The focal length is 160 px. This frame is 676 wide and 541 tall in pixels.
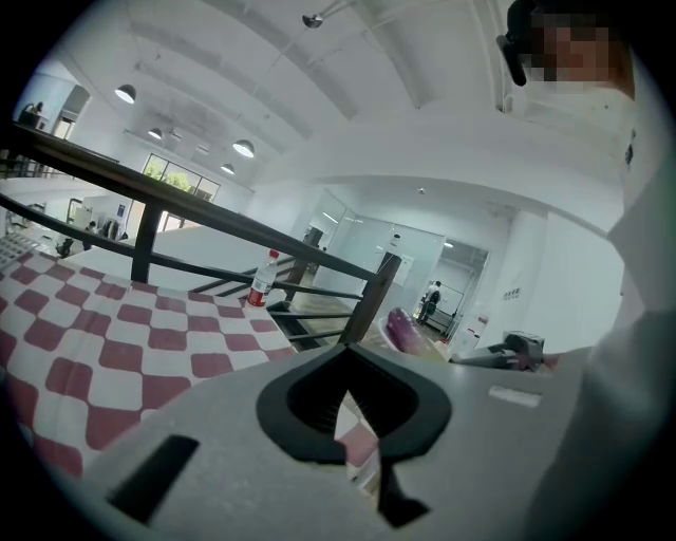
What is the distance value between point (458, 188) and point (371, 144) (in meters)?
1.615

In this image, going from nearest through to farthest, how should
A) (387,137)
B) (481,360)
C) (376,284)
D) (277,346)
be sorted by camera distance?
(481,360), (277,346), (376,284), (387,137)

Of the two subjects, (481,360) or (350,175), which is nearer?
(481,360)

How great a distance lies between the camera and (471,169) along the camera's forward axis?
50.71 inches

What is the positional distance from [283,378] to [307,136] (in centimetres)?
507.8

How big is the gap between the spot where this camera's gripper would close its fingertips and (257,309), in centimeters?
52.4

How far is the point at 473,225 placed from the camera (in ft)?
9.423

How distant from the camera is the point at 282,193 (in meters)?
3.986

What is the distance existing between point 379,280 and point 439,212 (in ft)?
9.626

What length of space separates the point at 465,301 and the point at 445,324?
108.5 cm

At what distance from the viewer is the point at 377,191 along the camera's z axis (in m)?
4.230

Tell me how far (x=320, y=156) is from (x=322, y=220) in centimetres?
166.2

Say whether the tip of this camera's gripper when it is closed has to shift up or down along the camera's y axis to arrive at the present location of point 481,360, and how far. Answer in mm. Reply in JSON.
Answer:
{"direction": "down", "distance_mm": 78}

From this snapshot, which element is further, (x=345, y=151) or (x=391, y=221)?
(x=391, y=221)

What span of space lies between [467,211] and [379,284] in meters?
3.064

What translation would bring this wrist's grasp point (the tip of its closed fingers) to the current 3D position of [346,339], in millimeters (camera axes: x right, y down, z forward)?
(45, 729, 1581)

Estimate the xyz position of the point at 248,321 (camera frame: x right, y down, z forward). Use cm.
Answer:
(-30.8, 17.3, 47.1)

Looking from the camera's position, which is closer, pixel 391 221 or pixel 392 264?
pixel 392 264

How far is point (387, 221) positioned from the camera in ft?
13.802

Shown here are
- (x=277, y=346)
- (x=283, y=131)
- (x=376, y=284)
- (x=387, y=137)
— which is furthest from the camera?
(x=283, y=131)

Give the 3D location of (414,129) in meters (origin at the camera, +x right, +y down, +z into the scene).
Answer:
(1.086, -2.107, 1.827)

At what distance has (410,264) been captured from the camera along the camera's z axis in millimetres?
3640

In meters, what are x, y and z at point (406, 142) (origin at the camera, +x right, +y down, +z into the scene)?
(0.917, -1.830, 1.852)

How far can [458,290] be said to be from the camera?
4600mm

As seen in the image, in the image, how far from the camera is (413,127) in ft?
6.047

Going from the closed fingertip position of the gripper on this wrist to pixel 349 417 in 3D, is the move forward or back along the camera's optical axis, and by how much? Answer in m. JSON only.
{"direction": "forward", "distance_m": 0.177}

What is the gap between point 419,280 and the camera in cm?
341.5
